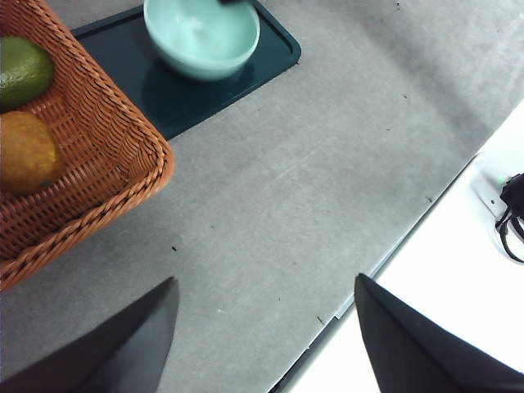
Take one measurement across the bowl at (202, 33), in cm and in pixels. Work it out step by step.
Physical span: about 11.5 cm
Edges: (152, 40), (258, 40)
Apparent span = 258 - 152 = 106 px
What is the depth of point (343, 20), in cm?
56.7
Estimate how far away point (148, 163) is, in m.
0.33
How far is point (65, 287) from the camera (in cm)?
31.5
